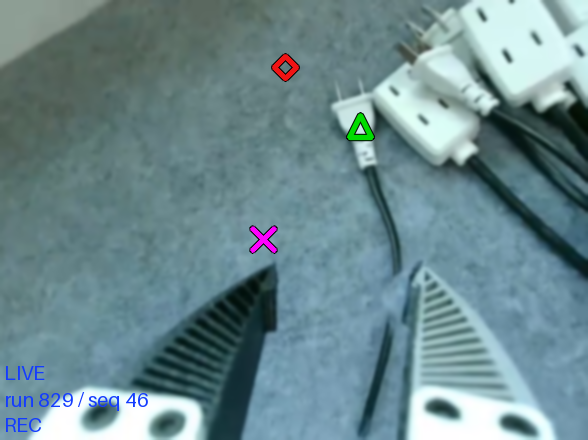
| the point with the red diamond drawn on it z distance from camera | 26 centimetres |
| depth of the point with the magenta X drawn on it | 23 centimetres |
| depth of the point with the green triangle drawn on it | 22 centimetres |
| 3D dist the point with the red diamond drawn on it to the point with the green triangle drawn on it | 7 centimetres |
